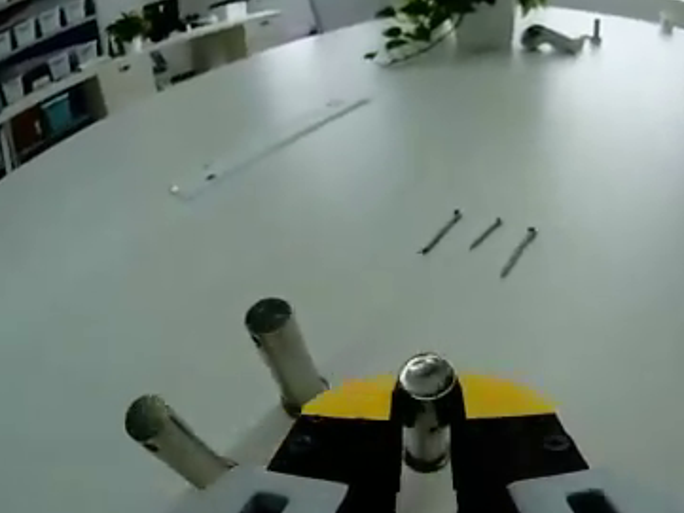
Am I right that the spot at column 417, row 292 is closer to the camera than the spot at column 603, row 0, or not?
Answer:
Yes.
Can you tell how far the spot at column 298, row 14 is from the camera? Measure in inches.
Answer:
Approx. 127.0 in.
Given the spot at column 300, row 398 and the spot at column 387, row 57, return the one farther from the camera.
Answer:
The spot at column 387, row 57.
For this image, determine the depth of the spot at column 298, row 216. Measure in inches.
Answer:
Approx. 12.7 in.
What's the range from the camera to the spot at column 641, row 262? Measure in inches.
Answer:
Approx. 8.3 in.
The spot at column 387, row 57 to the spot at column 298, row 216, how far? Measure in inches.
Answer:
Approx. 22.1 in.
